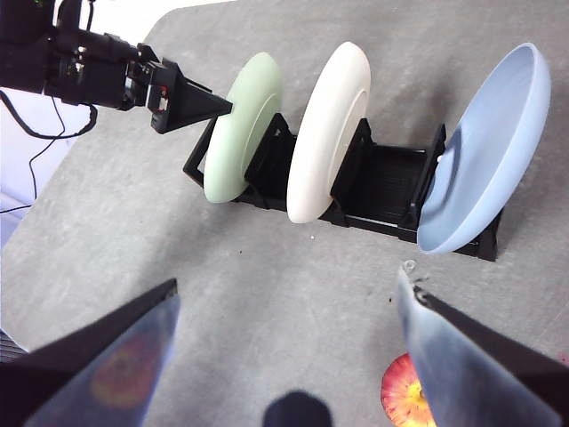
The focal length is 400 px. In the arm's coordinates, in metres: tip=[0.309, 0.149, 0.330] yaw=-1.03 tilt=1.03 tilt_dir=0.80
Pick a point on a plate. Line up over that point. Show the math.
Plate: at (336, 107)
Going straight down, the gripper lands at: (409, 409)
Offset right in the image: about -0.007 m
Offset up in the image: about 0.223 m
Image right, in the arm's axes = (cos(yaw), sin(yaw)) = (cos(-1.03), sin(-1.03)) = (0.515, -0.857)
Image up, in the arm's axes = (-sin(yaw), cos(yaw)) = (0.857, 0.515)
Move = offset right * image right + offset up * image up = -0.007 * (0.515, -0.857) + 0.223 * (0.857, 0.515) = (0.188, 0.121) m
New position = tip + move = (0.309, 0.149) + (0.188, 0.121) = (0.497, 0.270) m
Length of the move = sqrt(0.188^2 + 0.121^2) = 0.224 m
Lined up before the move (within 0.02 m)? 0.224 >= 0.02, so no
